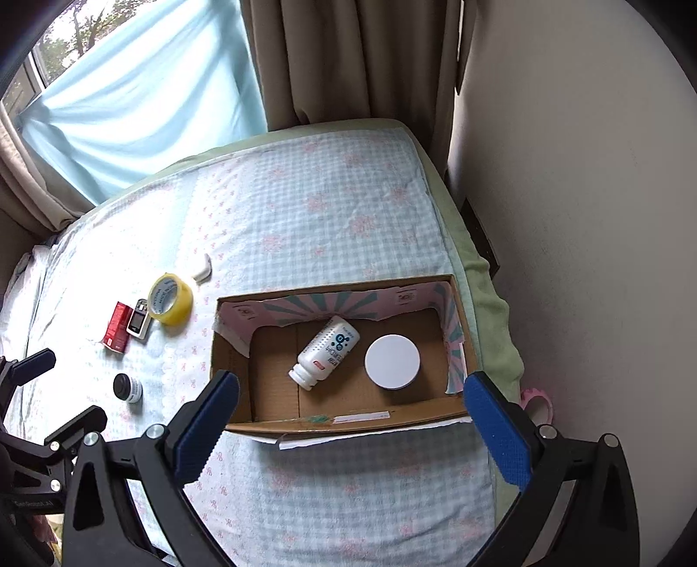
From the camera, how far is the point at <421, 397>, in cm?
34.7 centimeters

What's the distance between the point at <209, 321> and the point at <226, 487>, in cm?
29.0 centimeters

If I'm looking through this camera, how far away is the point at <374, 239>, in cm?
46.6 centimeters

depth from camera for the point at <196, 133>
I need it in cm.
76.6 centimeters

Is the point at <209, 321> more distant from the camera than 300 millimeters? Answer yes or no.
Yes

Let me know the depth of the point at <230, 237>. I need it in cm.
49.9 centimeters

